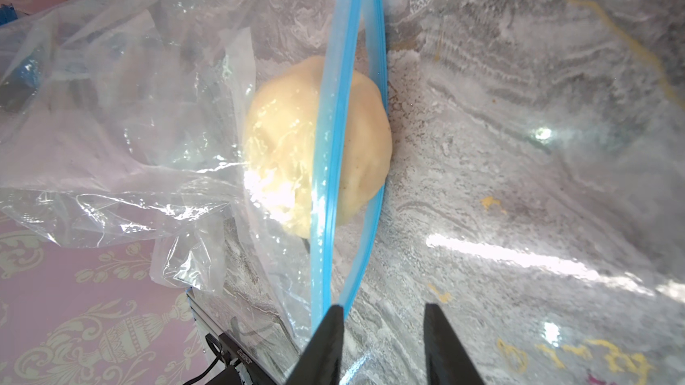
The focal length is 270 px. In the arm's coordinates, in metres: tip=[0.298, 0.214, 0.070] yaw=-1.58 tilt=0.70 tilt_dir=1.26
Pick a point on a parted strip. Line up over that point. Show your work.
Parted strip: pixel (329, 188)
Going straight down, the gripper lands at: (456, 245)
Gap right in the image ~ -0.033 m
Gap up in the image ~ 0.037 m
Image right, in the arm's axes = (cos(yaw), sin(yaw)) = (cos(-1.58), sin(-1.58)) = (-0.009, -1.000)
Image up, in the arm's axes = (-sin(yaw), cos(yaw)) = (1.000, -0.009)
Move = gap right * image right + gap up * image up = -0.033 * (-0.009, -1.000) + 0.037 * (1.000, -0.009) = (0.037, 0.033) m
New position = tip + move = (0.298, 0.214) + (0.037, 0.033) = (0.335, 0.247) m
Length of the move = sqrt(0.037**2 + 0.033**2) = 0.050 m
Lined up already (within 0.02 m)? 0.050 >= 0.02, so no
